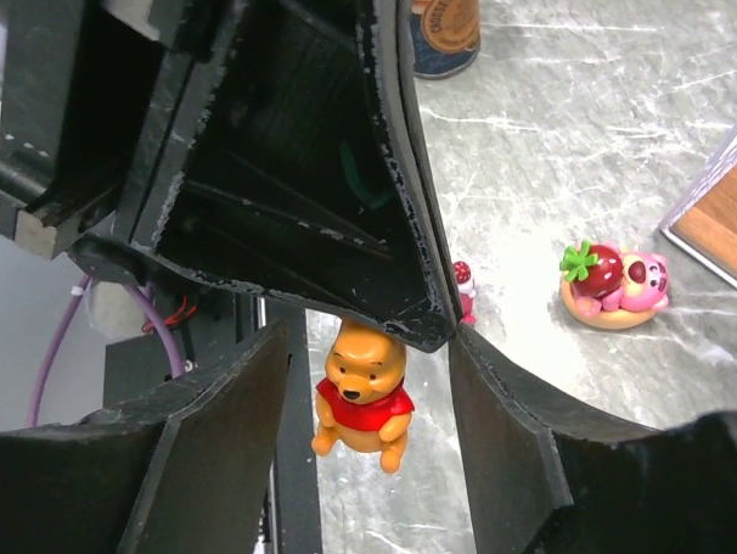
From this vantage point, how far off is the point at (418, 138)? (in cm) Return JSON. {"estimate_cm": 11.0}
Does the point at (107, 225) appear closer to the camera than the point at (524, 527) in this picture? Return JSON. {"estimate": false}
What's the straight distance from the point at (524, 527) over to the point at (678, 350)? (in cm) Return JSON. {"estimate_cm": 28.2}
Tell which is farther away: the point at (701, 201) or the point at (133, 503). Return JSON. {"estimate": "point at (701, 201)"}
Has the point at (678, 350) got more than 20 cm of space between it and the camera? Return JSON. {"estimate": true}
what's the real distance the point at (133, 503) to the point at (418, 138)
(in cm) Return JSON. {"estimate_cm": 8.8}
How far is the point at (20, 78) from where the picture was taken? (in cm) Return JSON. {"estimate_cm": 7.4}
